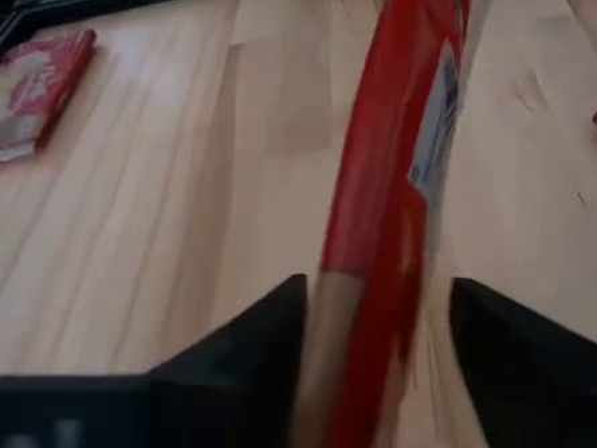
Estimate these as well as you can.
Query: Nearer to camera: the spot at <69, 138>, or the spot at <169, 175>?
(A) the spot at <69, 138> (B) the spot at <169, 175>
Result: B
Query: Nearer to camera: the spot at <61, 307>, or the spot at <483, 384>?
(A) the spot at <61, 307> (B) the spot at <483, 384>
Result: B
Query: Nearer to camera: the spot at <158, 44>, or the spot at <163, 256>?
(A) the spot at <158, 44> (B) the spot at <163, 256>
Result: B
